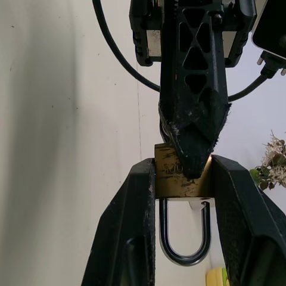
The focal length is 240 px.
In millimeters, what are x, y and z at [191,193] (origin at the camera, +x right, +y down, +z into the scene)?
(18, 19, 87)

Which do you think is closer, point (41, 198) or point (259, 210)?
point (259, 210)

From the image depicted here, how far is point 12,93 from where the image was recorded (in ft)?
0.581

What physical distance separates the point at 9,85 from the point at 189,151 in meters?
0.152

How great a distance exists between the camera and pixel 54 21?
242 millimetres

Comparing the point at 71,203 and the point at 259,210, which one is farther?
the point at 71,203

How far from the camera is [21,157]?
0.171 meters

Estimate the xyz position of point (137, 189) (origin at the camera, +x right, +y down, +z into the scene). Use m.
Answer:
(-0.001, 0.014, 0.073)

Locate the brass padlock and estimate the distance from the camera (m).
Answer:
[176, 179], 0.088 m

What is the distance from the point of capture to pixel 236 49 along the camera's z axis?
0.425 feet

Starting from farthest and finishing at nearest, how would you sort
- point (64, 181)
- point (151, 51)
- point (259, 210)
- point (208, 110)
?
point (64, 181) > point (151, 51) > point (208, 110) > point (259, 210)

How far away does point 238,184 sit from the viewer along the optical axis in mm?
70

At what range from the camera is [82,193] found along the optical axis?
0.740 feet

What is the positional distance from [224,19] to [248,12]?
1.2 cm

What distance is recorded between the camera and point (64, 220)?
0.197m

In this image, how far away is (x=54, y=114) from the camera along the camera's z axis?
215 millimetres

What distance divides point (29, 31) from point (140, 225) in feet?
0.687

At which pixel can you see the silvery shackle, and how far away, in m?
[164,229], 0.103 m

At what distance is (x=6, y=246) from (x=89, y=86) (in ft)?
0.597
